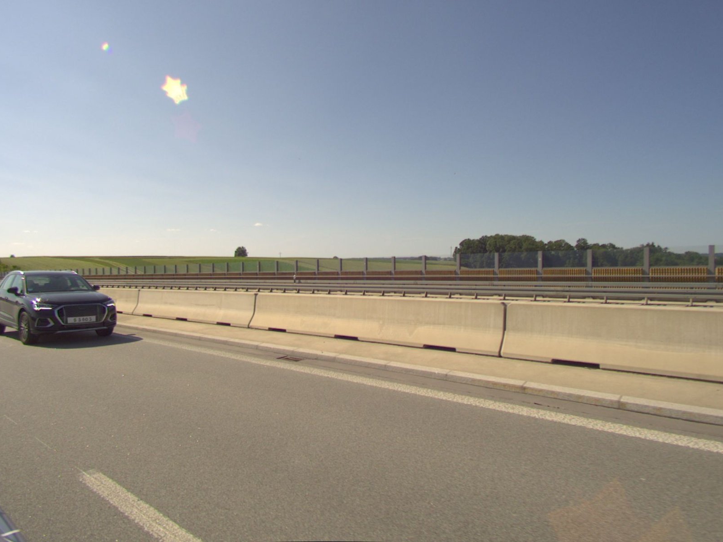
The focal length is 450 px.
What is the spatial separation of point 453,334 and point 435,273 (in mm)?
16851

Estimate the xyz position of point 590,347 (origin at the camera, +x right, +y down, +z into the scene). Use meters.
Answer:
(3.05, 0.99, 6.24)

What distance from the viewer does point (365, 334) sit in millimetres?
8498

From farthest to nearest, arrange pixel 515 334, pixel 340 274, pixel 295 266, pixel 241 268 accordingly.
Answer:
pixel 241 268
pixel 295 266
pixel 340 274
pixel 515 334

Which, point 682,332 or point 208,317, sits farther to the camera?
point 208,317

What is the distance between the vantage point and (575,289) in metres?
18.8

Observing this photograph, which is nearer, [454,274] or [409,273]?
[454,274]

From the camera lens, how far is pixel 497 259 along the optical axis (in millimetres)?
22203

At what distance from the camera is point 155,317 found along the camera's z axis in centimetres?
1320

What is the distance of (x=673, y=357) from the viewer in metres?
5.73

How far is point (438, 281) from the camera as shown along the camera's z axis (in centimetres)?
2406

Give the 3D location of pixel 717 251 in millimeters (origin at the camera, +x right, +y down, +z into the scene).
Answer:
(12960, -678, 17385)

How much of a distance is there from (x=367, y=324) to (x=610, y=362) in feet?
13.1

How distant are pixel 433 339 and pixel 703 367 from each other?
3.49m

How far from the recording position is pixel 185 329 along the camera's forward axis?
439 inches

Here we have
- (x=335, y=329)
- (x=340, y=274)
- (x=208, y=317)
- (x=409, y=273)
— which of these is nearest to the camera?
(x=335, y=329)

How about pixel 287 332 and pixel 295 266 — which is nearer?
pixel 287 332

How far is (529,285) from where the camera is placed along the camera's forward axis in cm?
2011

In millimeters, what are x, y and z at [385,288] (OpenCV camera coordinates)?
(1253, 933, 24378)

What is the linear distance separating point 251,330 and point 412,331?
168 inches

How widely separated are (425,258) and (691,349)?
1909 centimetres

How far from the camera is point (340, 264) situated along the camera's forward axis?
2830cm

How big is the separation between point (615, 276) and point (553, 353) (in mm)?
14881
